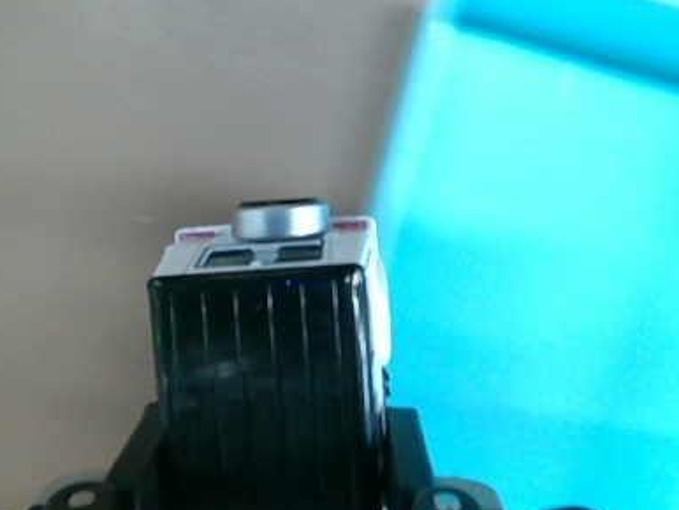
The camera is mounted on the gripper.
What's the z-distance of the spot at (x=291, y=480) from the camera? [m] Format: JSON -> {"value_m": 0.138}
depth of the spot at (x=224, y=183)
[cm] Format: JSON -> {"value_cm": 33.6}
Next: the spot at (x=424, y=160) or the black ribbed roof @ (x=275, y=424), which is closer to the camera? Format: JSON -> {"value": "black ribbed roof @ (x=275, y=424)"}
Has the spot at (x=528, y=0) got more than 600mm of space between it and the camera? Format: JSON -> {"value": false}
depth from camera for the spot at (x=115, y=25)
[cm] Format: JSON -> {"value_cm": 31.4}
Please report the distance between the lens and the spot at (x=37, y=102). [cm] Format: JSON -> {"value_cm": 32.0}
